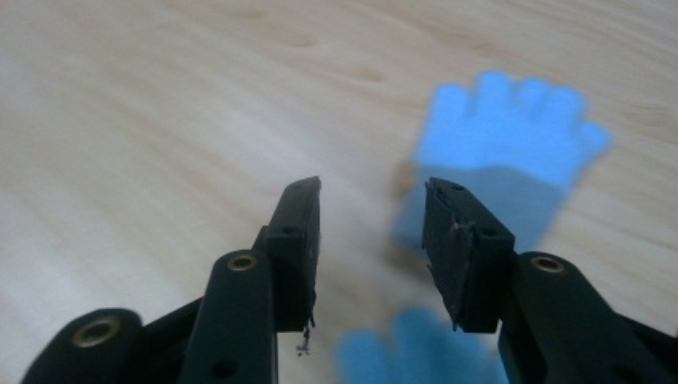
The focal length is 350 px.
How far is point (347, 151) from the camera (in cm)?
17.9
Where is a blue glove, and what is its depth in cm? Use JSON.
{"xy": [432, 356], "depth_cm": 13.5}
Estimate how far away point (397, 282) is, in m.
0.15
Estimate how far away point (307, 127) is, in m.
0.19
